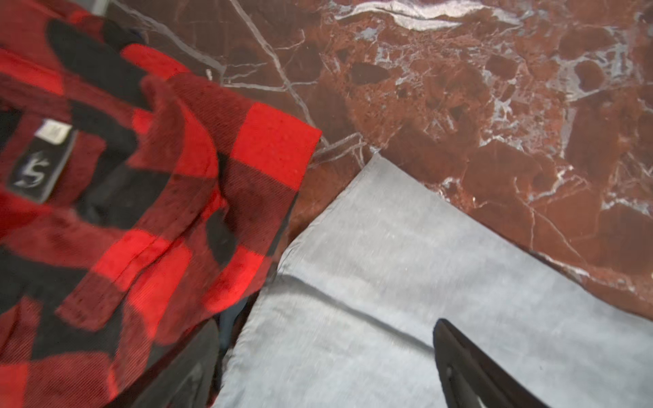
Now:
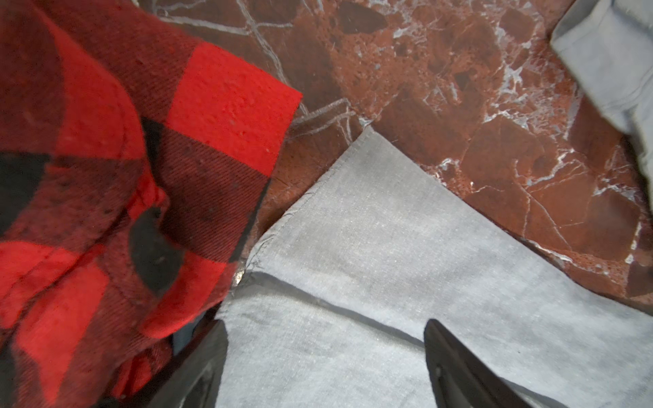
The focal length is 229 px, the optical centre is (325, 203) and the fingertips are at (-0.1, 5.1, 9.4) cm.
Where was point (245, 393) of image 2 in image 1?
[273, 383]
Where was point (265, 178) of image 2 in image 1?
[294, 192]
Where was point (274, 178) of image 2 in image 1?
[301, 195]
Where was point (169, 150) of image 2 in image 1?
[230, 172]
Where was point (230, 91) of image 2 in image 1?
[272, 132]
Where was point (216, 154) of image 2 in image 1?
[260, 175]
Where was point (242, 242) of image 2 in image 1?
[276, 240]
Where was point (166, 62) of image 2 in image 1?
[233, 116]
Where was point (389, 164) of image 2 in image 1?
[396, 183]
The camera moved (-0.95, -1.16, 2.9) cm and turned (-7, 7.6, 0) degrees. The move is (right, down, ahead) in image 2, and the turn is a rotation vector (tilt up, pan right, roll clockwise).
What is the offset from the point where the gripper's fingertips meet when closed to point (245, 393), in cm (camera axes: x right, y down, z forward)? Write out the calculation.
In image 1: (273, 383)
Lens distortion: small
Without the rotation = (273, 383) rotated by (7, -7.6, 0) degrees = (246, 347)
Parallax in y = 347 − 393 = -46 px
Pixels from centre = 347 − 203 = 144 px
Depth = (focal length × move down − pixels from centre × move ahead) ÷ parallax = (229 × (-1.16) − 144 × 2.9) ÷ (-46) = (-265.64 − 417.6) ÷ (-46) = -683.24 ÷ (-46) = 14.9 cm
Right of the camera ≈ -5.2 cm
Down from the camera ≈ 11.6 cm
From the fingertips = (right, down, depth) − fingertips = (-5.2, 11.6, 14.9) − (-0.1, 5.1, 9.4) = (-5.1, 6.5, 5.5) cm
Is that point where the fingertips would close? no
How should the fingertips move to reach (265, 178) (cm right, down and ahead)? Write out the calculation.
In image 1: (294, 192)
Lens distortion: small
Without the rotation = (294, 192) rotated by (7, -7.6, 0) degrees = (262, 163)
Parallax in y = 163 − 178 = -15 px
Pixels from centre = 163 − 203 = -40 px
Depth = (focal length × move down − pixels from centre × move ahead) ÷ parallax = (229 × (-1.16) − (-40) × 2.9) ÷ (-15) = (-265.64 − (-116)) ÷ (-15) = -149.64 ÷ (-15) = 10.0 cm
Right of the camera = (x − centre x) × depth ÷ focal length = (265 − 325) × 10.0 ÷ 229 = -2.6 cm
Down from the camera = (y − centre y) × depth ÷ focal length = (178 − 203) × 10.0 ÷ 229 = -1.1 cm
From the fingertips = (right, down, depth) − fingertips = (-2.6, -1.1, 10.0) − (-0.1, 5.1, 9.4) = (-2.5, -6.2, 0.6) cm
Is that point where the fingertips would close? no
